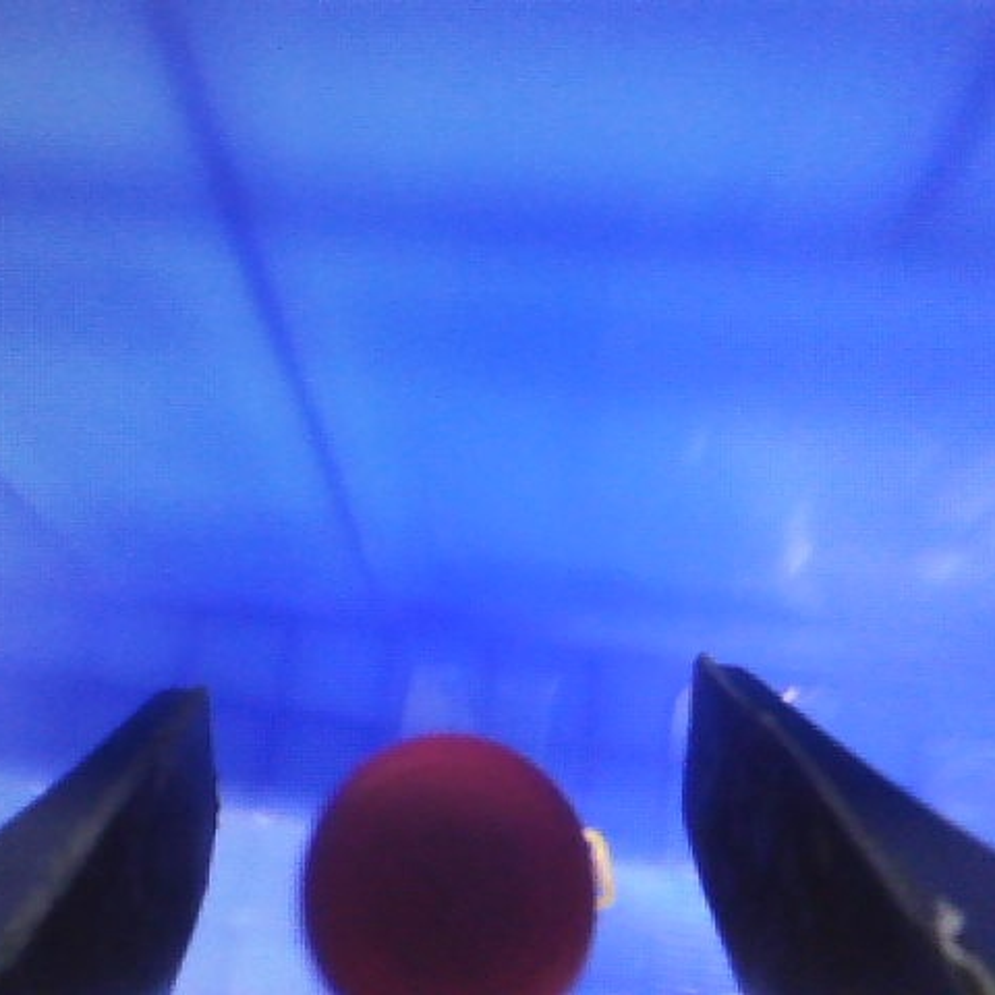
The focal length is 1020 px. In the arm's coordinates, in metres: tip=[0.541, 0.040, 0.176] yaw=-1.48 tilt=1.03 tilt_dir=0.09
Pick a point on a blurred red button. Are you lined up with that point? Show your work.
Blurred red button: at (440, 867)
Where the gripper would land if lowered straight down: (456, 851)
Gap right in the picture ≈ -0.002 m
Gap up in the picture ≈ -0.003 m
Picture right, in the arm's axes = (cos(yaw), sin(yaw)) = (cos(-1.48), sin(-1.48)) = (0.091, -0.996)
Picture up, in the arm's axes = (-sin(yaw), cos(yaw)) = (0.996, 0.091)
Move = gap right * picture right + gap up * picture up = -0.002 * (0.091, -0.996) + (-0.003) * (0.996, 0.091) = (-0.003, 0.002) m
Target = tip + move = (0.541, 0.040) + (-0.003, 0.002) = (0.538, 0.042) m
Length of the move = sqrt((-0.003)^2 + 0.002^2) = 0.004 m
Lined up (within 0.02 m)? 0.004 < 0.02, so yes
